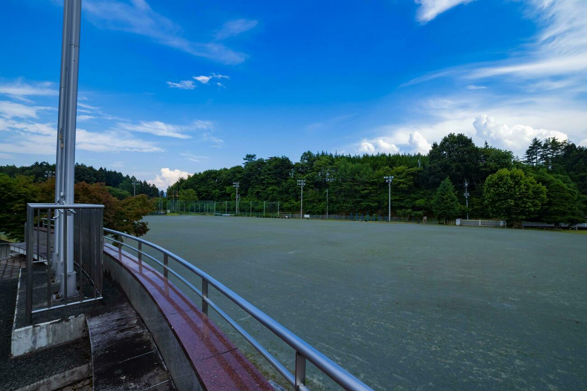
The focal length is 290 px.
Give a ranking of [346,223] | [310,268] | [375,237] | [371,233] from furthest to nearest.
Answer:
[346,223]
[371,233]
[375,237]
[310,268]

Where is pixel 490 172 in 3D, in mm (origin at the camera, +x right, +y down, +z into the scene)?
(31627, -3590, 46484)

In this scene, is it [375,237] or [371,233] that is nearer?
[375,237]

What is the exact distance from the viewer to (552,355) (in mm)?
3521

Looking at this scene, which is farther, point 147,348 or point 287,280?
point 287,280

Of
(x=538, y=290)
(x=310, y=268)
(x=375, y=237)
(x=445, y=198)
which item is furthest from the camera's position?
(x=445, y=198)

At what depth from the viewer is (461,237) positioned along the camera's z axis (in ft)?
60.6

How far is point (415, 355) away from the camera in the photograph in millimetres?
3499

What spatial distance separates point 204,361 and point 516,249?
15.5 m

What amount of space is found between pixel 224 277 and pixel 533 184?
42013 millimetres

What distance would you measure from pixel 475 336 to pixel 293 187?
63300 millimetres

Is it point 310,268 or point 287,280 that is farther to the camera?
point 310,268

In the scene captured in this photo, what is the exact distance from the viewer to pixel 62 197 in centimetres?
408

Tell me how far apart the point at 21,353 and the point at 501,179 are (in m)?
45.3

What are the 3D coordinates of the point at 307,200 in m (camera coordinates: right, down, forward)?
(2.91, 1.19, 62.19)

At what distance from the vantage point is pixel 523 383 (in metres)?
2.99

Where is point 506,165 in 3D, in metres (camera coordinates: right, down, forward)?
(33.56, -4.60, 45.75)

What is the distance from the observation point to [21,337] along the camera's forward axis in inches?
119

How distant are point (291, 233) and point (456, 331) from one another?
15.2 metres

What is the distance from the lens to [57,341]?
3.29 m

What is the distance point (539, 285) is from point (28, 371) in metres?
9.01

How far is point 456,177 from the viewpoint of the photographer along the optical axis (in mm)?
48148

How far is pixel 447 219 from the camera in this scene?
43.1 metres
